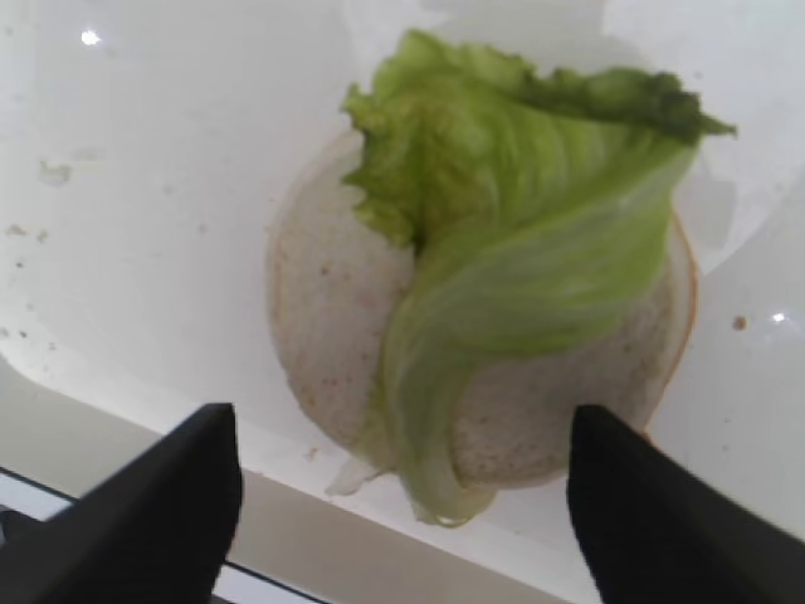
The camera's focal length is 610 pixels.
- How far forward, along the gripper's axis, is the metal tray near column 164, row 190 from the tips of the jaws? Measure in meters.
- Approx. 0.048 meters.
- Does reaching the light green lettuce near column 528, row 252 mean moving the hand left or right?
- Right.
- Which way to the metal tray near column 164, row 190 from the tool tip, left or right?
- Left.
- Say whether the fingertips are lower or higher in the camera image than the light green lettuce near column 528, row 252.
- Lower.
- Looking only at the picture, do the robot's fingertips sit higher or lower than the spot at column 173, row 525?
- Higher.
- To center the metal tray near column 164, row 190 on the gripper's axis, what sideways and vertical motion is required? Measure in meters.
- Left 0.058 meters and up 0.041 meters.
